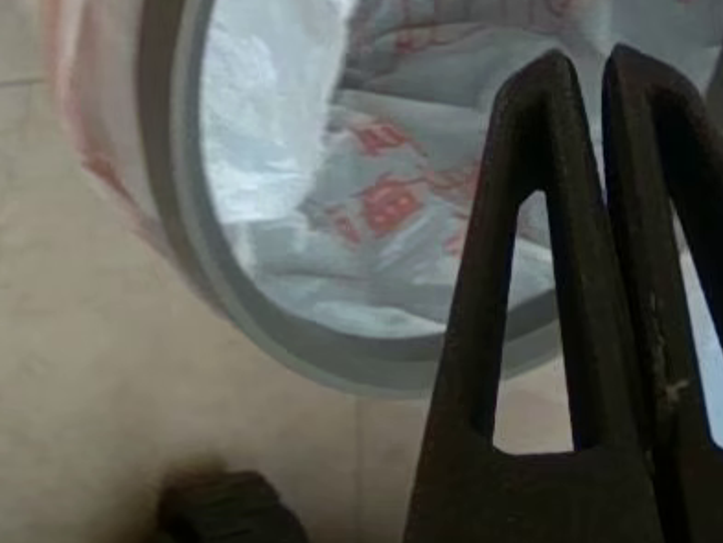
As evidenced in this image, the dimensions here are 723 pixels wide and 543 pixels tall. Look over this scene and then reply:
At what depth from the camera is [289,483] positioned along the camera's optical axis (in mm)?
814

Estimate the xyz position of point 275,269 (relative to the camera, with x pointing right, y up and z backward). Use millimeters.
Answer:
(-27, 1, -394)

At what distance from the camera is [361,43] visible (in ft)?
1.720

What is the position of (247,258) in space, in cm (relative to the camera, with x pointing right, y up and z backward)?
(-3.4, 0.5, -37.6)

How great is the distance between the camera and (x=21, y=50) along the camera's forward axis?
2.016 feet

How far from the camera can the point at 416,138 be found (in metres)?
0.470

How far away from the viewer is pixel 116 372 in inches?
28.41

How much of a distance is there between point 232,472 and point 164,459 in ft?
0.158

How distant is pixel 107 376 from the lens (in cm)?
72.0

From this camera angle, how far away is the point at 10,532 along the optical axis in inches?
29.24

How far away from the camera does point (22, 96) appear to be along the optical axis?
24.61 inches

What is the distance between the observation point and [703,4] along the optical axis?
0.437m

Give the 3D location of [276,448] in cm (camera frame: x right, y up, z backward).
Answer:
(-5.2, -11.1, -79.5)
